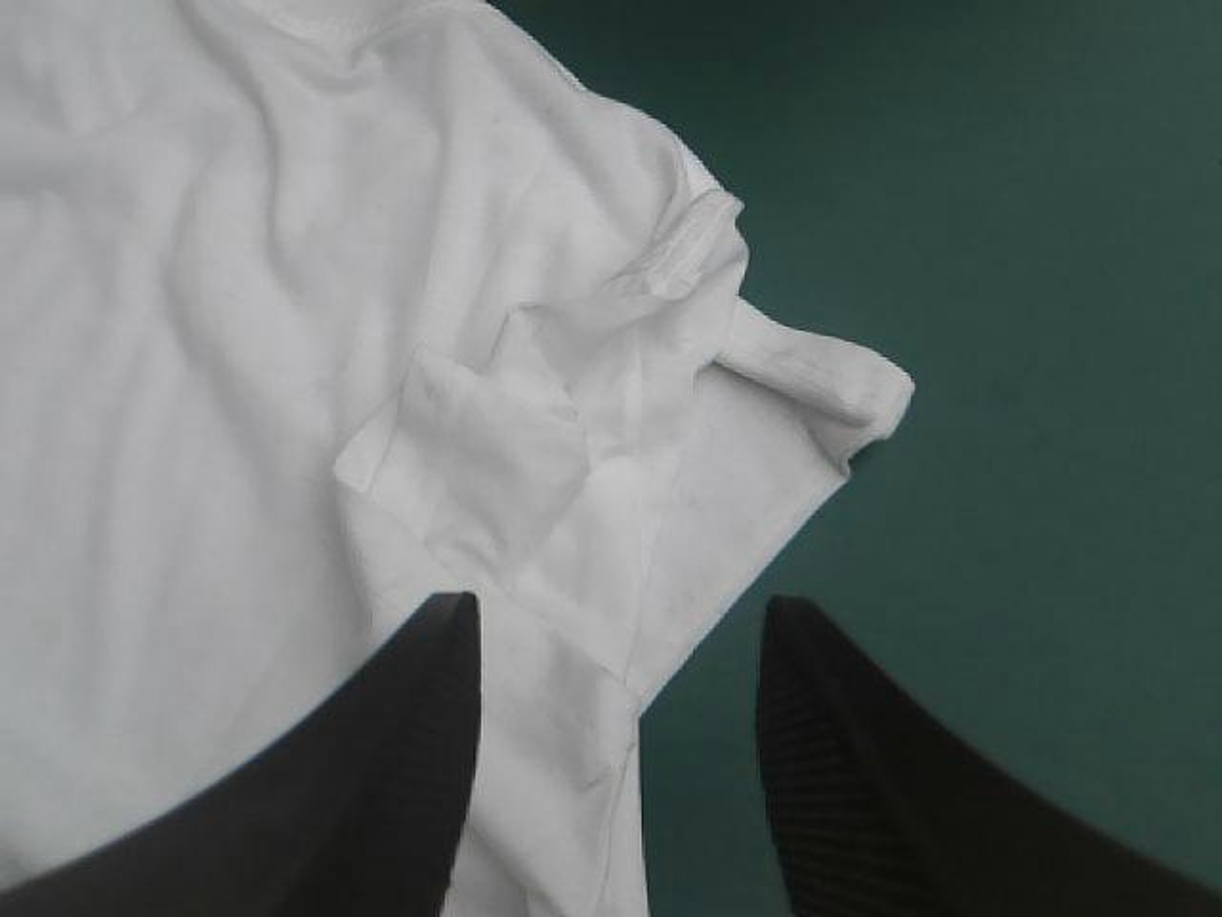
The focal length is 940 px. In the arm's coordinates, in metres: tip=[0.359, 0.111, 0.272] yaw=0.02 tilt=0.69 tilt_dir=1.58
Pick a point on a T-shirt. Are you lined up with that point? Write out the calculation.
T-shirt: pixel (379, 325)
Going straight down, the gripper lands at: (599, 700)
Error right in the image ≈ -0.079 m
Error up in the image ≈ 0.123 m
Image right, in the arm's axes = (cos(yaw), sin(yaw)) = (cos(0.02), sin(0.02)) = (1.000, 0.020)
Image up, in the arm's axes = (-sin(yaw), cos(yaw)) = (-0.020, 1.000)
Move = error right × image right + error up × image up = -0.079 × (1.000, 0.020) + 0.123 × (-0.020, 1.000) = (-0.081, 0.121) m
Goal = tip + move = (0.359, 0.111) + (-0.081, 0.121) = (0.278, 0.232) m
Distance to move = √((-0.081)² + 0.121²) = 0.146 m
Lined up (within 0.02 m)? 0.146 ≥ 0.02, so no
